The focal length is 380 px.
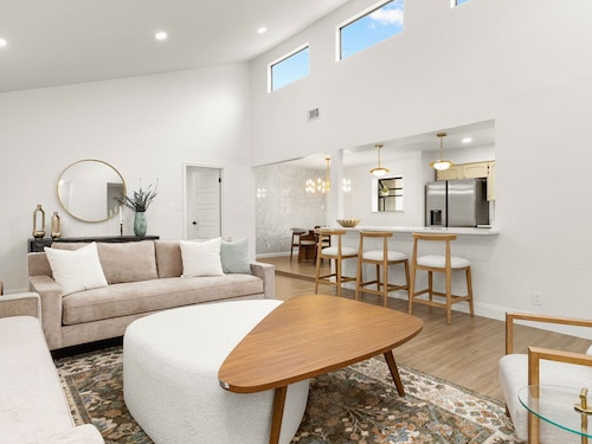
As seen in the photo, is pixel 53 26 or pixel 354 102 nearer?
pixel 53 26

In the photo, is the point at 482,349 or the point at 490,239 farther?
the point at 490,239

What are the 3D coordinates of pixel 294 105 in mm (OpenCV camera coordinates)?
(-45, -1930, 6248)

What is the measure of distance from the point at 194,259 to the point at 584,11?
161 inches

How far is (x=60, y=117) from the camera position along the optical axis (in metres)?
5.17

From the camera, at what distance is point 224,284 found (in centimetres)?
352

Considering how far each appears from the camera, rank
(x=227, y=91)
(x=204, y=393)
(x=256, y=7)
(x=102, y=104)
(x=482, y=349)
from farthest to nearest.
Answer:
(x=227, y=91), (x=102, y=104), (x=256, y=7), (x=482, y=349), (x=204, y=393)

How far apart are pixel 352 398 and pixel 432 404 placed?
44cm

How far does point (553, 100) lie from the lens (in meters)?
3.51

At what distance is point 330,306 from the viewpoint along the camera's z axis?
253 centimetres

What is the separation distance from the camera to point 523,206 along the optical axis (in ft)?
12.3

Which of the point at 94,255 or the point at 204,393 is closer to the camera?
the point at 204,393

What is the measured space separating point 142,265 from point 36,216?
2.55 meters

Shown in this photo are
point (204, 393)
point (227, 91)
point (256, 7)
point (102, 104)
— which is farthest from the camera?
point (227, 91)

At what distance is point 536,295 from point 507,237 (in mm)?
591

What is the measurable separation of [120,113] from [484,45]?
499 cm

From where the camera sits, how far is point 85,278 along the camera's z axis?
2.99 meters

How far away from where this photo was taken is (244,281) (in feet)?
12.0

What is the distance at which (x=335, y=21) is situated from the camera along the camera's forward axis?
5.53m

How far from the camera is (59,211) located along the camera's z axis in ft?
17.0

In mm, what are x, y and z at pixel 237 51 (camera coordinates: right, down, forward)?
(-995, -2856, 6223)

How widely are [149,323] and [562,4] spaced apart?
14.0 feet

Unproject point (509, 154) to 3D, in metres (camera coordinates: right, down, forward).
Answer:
(2.07, -0.66, 3.81)
